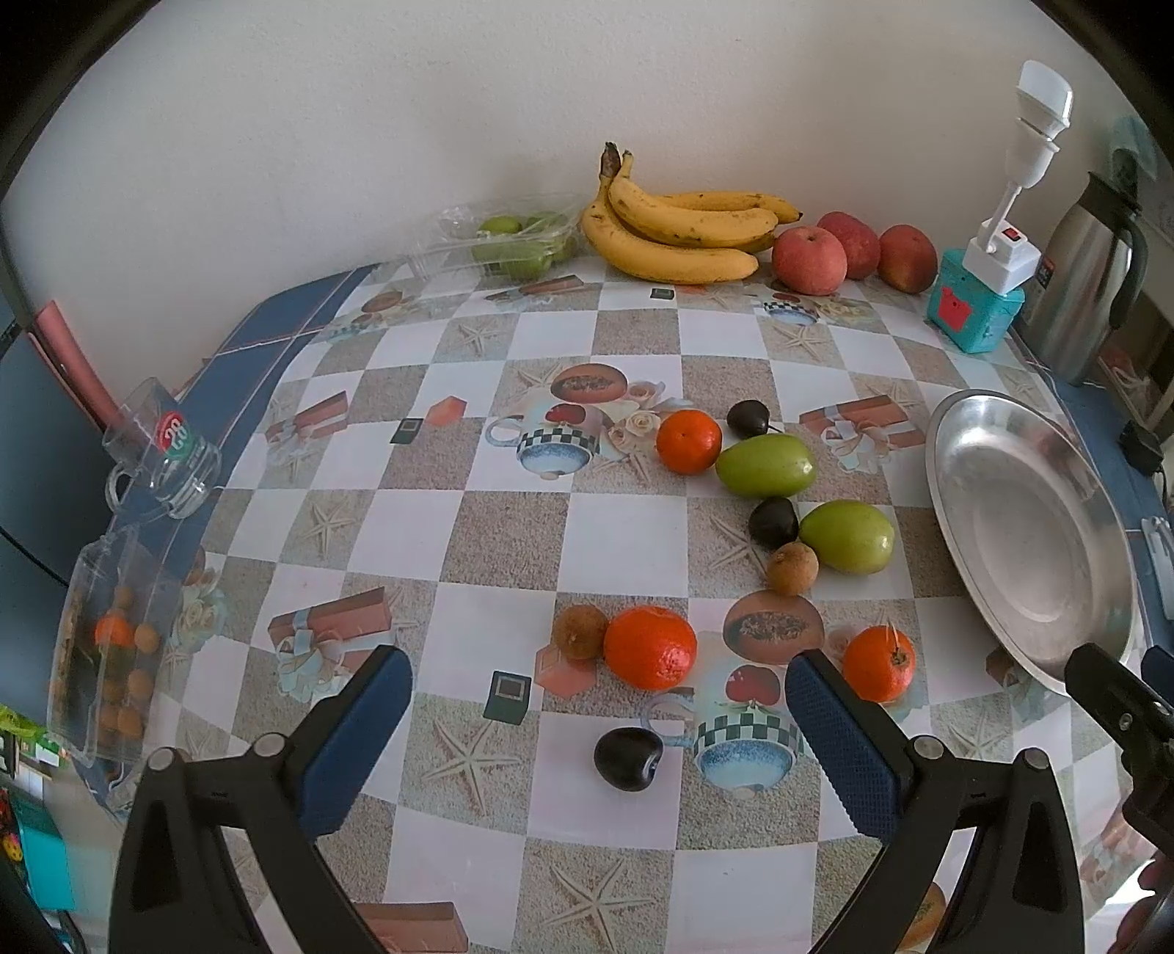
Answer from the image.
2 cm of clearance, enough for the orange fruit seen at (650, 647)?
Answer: no
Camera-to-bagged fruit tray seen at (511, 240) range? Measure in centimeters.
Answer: 35.6 cm
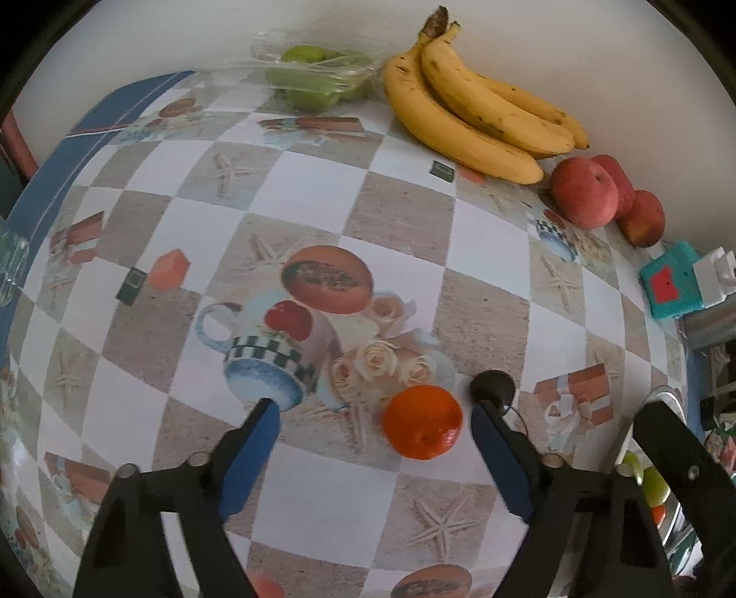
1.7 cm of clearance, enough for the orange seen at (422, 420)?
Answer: no
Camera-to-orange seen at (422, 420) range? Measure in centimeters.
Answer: 11.6 cm
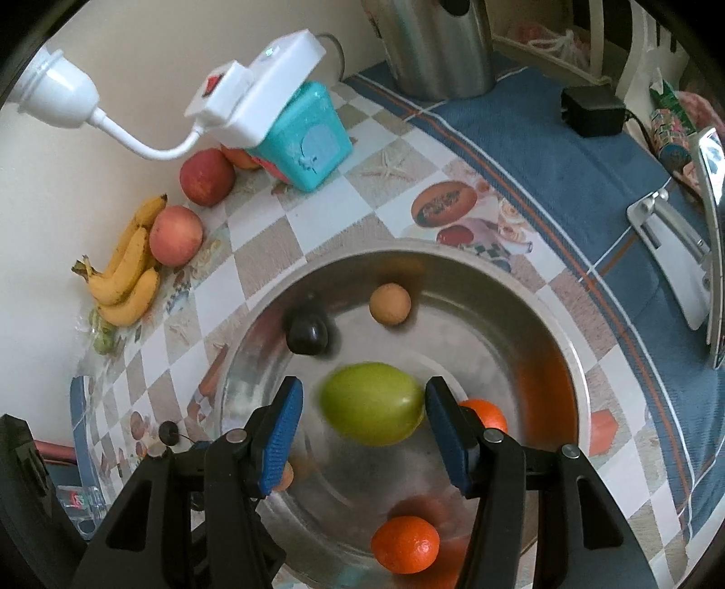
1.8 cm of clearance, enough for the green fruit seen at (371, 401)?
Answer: no
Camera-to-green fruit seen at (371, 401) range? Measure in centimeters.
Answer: 10.5 cm
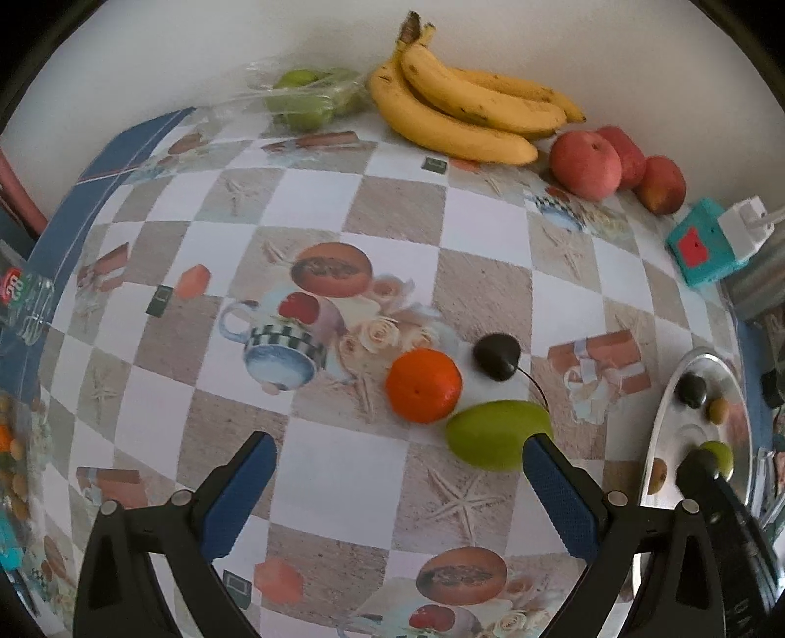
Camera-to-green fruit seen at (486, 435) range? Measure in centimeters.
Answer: 13.0 cm
